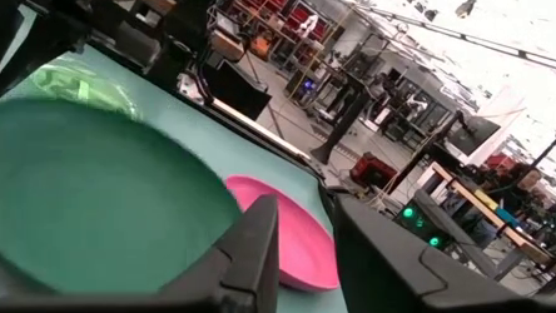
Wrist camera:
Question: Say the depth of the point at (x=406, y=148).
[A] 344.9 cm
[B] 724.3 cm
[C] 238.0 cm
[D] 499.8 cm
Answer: D

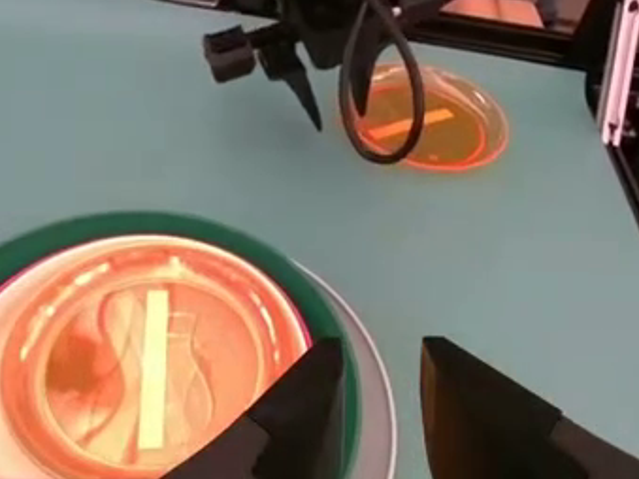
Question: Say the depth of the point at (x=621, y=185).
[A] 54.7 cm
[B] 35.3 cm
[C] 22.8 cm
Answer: A

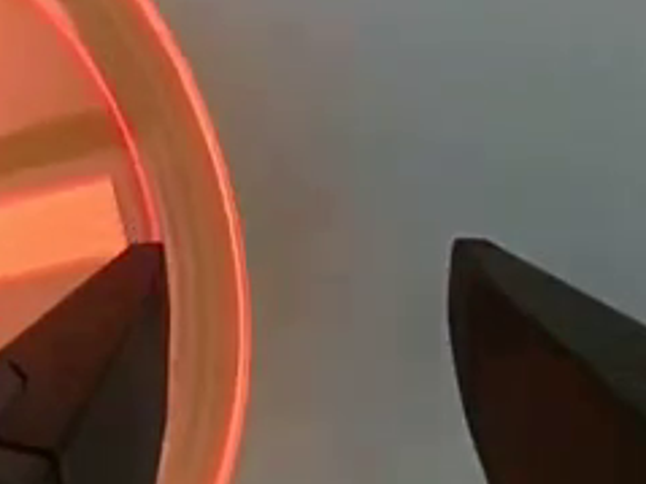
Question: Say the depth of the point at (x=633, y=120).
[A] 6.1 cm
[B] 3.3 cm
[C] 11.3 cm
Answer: C

